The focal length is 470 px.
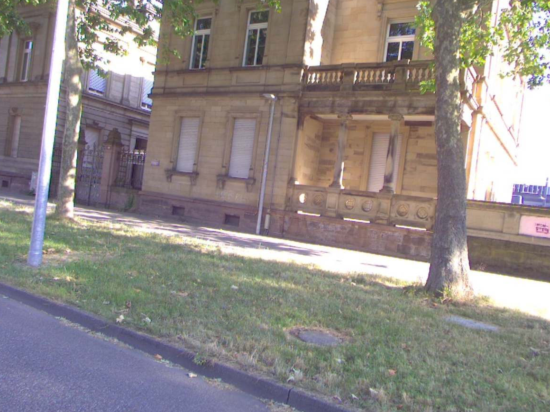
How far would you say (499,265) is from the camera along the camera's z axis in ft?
39.9

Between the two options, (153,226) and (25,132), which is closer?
(153,226)

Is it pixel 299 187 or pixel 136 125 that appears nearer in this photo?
pixel 299 187

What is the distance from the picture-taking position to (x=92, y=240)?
9.56m

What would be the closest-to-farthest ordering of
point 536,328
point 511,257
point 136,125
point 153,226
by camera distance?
point 536,328 → point 511,257 → point 153,226 → point 136,125

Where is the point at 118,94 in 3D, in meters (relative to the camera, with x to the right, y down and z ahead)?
(-8.85, -6.09, 26.56)

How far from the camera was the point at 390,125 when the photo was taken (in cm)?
1571

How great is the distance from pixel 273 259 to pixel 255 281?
2.53m

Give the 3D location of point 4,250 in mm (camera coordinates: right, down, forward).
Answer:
(-4450, 707, 7745)

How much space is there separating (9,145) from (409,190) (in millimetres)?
20985

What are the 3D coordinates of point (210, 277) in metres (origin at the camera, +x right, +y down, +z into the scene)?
(-0.99, 1.07, 7.18)

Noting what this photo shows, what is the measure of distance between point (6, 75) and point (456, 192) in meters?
25.8

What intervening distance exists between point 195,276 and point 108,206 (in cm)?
1429

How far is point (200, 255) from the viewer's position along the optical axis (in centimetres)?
934

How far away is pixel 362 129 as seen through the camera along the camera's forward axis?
639 inches

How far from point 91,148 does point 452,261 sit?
22694 mm

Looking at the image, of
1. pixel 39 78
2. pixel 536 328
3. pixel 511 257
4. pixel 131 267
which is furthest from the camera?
pixel 39 78

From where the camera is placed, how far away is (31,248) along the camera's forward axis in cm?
795

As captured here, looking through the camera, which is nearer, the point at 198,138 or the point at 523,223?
the point at 523,223

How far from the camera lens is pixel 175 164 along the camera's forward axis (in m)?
18.3

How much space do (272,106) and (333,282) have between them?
9.14 metres

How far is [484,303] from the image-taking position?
23.6 ft

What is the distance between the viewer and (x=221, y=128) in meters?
17.1
